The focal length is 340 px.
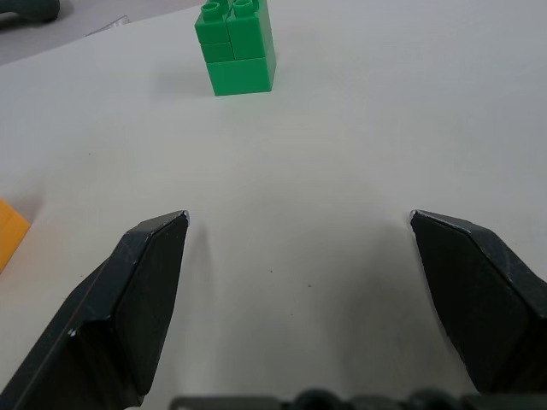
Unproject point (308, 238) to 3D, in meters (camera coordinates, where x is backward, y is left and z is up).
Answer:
(-0.114, -0.012, -0.011)

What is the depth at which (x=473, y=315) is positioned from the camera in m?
0.070

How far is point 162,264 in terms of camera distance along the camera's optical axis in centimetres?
8.1

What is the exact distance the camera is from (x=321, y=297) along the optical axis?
0.100m

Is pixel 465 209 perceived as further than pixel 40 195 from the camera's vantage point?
No

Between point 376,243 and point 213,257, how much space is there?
2.15 inches

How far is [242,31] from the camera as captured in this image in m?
0.159

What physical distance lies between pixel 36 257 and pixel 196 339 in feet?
0.270

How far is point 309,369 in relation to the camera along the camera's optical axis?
0.088 meters

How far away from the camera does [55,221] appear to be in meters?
0.145

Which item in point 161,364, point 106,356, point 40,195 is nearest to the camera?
point 106,356

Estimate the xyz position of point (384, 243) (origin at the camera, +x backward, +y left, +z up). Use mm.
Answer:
(-108, -35, -12)

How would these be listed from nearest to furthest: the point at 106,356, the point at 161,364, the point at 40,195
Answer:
the point at 106,356 → the point at 161,364 → the point at 40,195

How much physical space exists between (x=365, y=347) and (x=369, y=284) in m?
0.018

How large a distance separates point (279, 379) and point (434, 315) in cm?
4.5

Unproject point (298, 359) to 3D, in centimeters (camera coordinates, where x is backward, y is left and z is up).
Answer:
(-9.0, -0.7, -4.1)

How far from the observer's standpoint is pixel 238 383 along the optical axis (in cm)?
8.9

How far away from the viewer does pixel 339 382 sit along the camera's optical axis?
0.084 metres

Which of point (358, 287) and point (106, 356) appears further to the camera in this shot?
point (358, 287)

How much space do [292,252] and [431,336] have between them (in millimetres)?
47

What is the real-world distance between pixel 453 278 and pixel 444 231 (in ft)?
0.038

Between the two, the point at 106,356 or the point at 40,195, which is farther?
the point at 40,195

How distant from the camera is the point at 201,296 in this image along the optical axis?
10.7 cm
